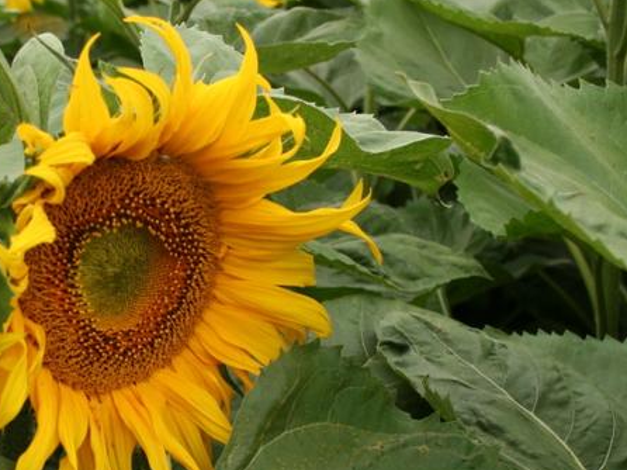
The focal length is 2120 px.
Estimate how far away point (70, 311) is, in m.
0.835
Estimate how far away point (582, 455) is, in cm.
87.1
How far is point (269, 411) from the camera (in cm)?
85.0
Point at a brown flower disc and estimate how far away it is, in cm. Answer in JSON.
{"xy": [121, 272], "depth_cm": 84.6}
